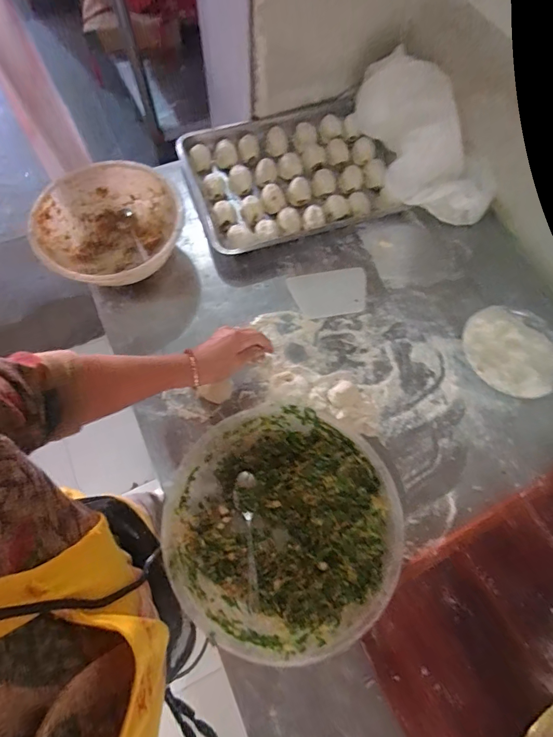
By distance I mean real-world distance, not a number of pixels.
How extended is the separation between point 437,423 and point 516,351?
17.4 cm

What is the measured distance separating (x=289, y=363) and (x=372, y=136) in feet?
1.724

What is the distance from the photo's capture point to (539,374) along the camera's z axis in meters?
0.619

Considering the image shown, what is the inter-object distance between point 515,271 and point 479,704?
2.283 ft

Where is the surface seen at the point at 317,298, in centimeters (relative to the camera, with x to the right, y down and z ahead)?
(7.7, -13.1, 72.0)

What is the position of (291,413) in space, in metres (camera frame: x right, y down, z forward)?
(0.023, 0.066, 0.568)

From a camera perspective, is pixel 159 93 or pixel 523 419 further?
pixel 159 93

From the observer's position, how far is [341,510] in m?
0.521

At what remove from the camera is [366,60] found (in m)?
0.836

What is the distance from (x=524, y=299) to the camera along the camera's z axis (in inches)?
28.92

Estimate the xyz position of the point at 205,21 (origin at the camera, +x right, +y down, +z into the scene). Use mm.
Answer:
(-229, -1112, 1234)

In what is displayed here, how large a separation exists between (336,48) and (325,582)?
3.271 feet

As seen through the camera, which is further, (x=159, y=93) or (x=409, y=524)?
(x=159, y=93)

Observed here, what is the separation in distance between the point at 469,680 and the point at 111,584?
46.5cm

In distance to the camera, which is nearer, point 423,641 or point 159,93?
point 423,641

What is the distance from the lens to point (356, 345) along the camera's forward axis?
0.690m

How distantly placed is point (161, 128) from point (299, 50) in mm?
1803

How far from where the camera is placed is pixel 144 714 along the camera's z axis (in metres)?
0.277

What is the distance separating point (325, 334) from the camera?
2.293ft

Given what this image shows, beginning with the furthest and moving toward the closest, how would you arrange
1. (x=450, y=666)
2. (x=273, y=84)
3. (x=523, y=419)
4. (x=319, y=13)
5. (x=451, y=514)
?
(x=273, y=84)
(x=319, y=13)
(x=523, y=419)
(x=451, y=514)
(x=450, y=666)

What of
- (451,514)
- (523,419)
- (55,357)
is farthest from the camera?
(523,419)

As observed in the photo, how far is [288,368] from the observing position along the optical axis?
2.196 feet

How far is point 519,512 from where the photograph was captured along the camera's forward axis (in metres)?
0.570
